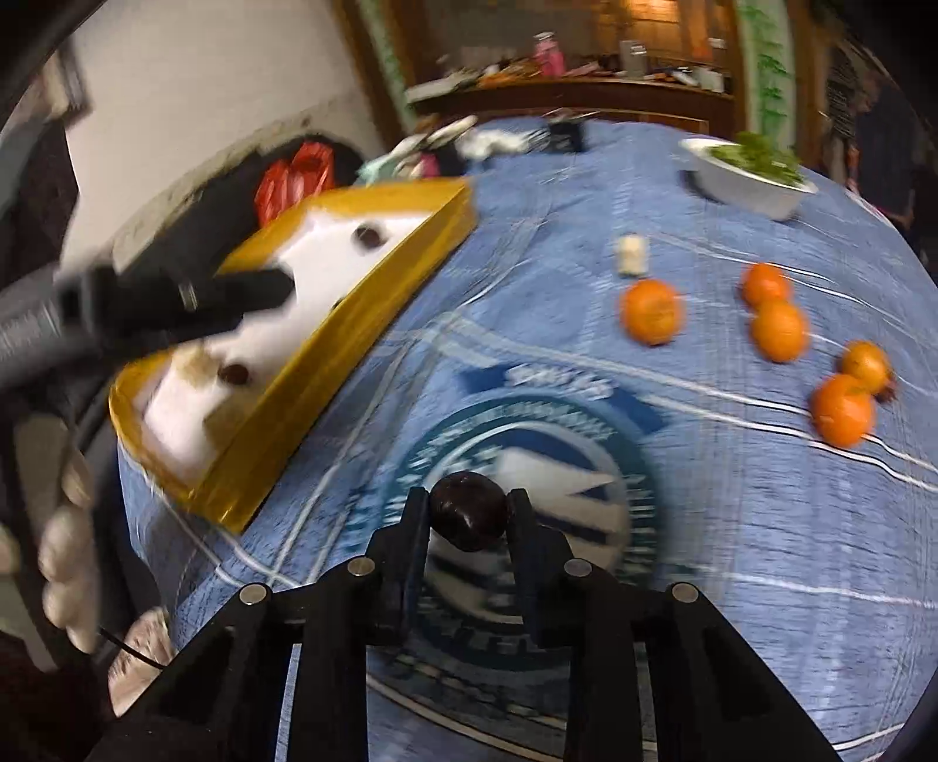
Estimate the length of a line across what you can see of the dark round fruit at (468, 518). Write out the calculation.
True size ≈ 2.7 cm
Edges: (467, 470), (470, 552)
Apparent size = sqrt((470 - 467)^2 + (552 - 470)^2) = 82 px
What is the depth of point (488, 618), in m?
0.109
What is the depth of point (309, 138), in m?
1.041
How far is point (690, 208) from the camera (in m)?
0.242
